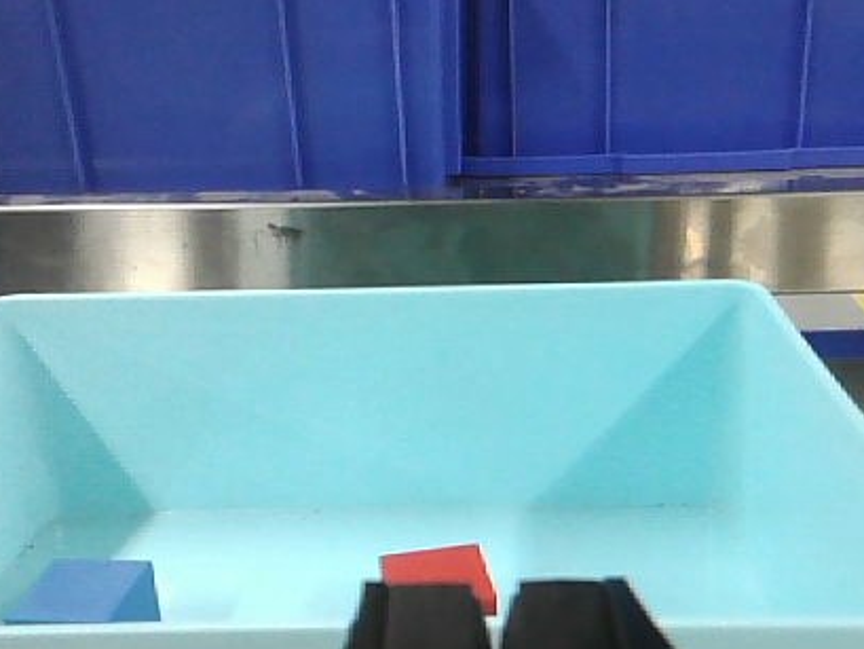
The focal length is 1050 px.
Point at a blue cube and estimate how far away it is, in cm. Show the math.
Position in the image: (77, 590)
Edges: (30, 590), (155, 590)
Size in the image = 155 − 30 = 125 px
Physical size ≈ 3.9 cm
Distance = focal length × physical size ÷ size in the image = 1050 × 3.9 ÷ 125 = 32.8 cm
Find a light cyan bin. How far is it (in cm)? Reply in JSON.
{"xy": [653, 434], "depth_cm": 41.5}
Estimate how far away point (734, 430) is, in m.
0.40
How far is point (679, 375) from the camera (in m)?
0.40
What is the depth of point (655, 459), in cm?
41.9
